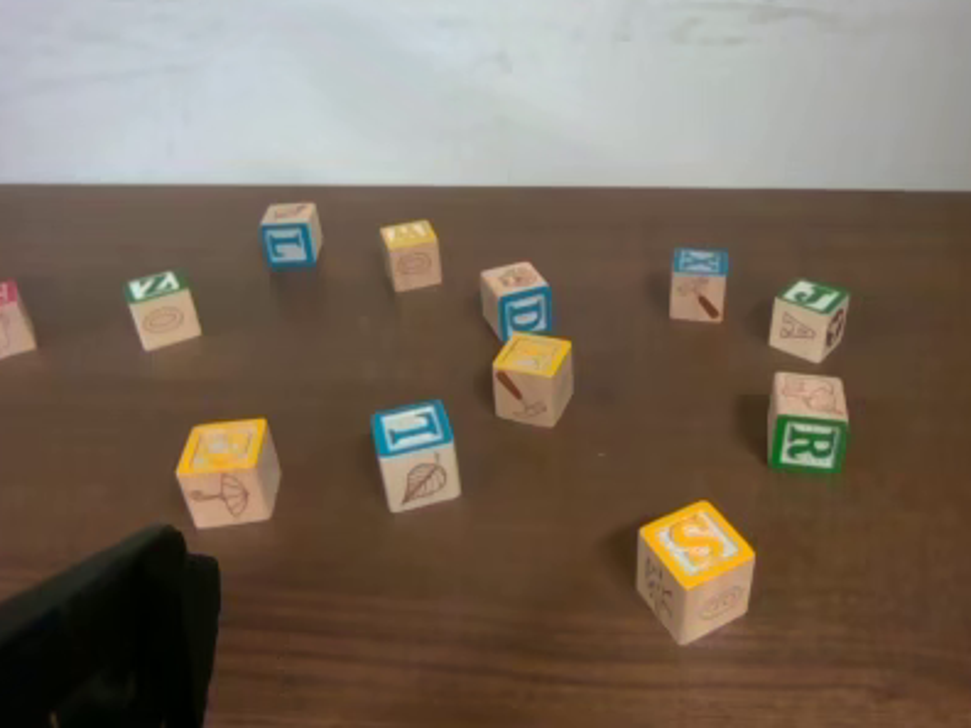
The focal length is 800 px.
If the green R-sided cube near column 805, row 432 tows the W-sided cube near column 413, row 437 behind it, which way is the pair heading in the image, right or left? Right.
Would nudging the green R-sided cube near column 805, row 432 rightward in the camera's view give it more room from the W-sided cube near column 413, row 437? Yes.
